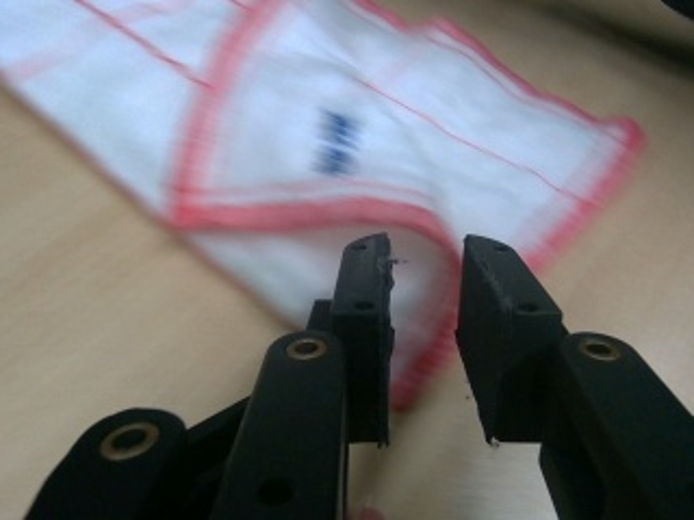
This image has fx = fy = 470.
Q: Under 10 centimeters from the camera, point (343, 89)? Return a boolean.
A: false
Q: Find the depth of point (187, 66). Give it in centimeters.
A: Point (187, 66) appears at a camera distance of 18 centimeters.
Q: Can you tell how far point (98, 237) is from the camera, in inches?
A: Seen from the camera, point (98, 237) lies at a depth of 6 inches.
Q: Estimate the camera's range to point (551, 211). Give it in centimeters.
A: The camera is separated from point (551, 211) by 16 centimeters.
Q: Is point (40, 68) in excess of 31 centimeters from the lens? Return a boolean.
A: false
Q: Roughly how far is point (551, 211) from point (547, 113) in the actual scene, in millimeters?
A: Point (551, 211) and point (547, 113) sit about 47 millimeters from each other.
